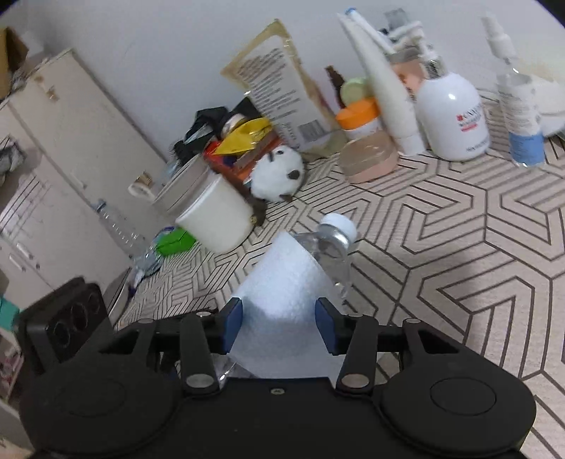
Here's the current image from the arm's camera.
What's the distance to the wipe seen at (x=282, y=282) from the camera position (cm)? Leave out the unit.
14.4
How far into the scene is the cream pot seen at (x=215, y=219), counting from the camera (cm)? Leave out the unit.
34.7
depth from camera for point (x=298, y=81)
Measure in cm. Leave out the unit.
30.8
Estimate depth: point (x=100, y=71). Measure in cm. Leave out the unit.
72.3
